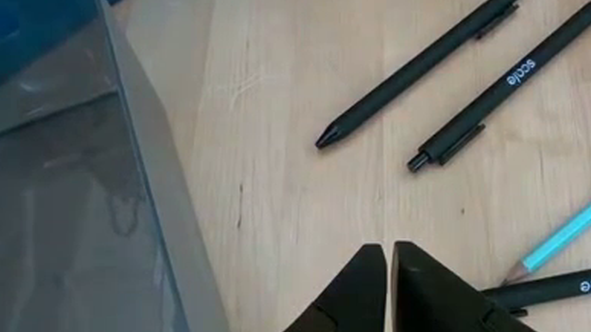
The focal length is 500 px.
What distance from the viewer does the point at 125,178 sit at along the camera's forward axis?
0.808 ft

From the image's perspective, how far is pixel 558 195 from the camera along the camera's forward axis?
0.705 feet

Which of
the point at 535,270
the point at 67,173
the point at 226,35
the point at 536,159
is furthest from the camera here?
the point at 226,35

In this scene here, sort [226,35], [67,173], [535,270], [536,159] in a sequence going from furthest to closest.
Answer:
[226,35] → [67,173] → [536,159] → [535,270]

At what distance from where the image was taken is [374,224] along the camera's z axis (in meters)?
0.221

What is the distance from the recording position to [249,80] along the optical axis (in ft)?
0.856

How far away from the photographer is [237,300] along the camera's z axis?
216 millimetres

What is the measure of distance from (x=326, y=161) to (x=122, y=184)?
0.098 m

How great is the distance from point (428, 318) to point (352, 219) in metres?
0.152

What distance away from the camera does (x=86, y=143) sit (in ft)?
0.843

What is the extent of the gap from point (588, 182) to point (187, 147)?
0.628 feet

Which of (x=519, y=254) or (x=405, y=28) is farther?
(x=405, y=28)

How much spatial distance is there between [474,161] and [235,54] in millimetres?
135

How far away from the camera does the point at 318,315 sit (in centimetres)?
7.0

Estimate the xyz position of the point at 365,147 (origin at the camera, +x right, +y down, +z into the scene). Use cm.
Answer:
(3.4, -0.9, 23.7)

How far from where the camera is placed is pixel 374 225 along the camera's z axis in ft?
0.724

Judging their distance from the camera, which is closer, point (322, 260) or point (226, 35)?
point (322, 260)

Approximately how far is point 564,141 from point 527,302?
8.1 centimetres

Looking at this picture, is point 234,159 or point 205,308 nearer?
point 205,308

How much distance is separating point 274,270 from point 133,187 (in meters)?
0.080

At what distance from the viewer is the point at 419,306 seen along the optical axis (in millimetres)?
76

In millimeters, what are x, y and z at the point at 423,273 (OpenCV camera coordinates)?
(23, 19, 86)

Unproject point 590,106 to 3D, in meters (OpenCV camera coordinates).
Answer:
(0.145, -0.029, 0.230)
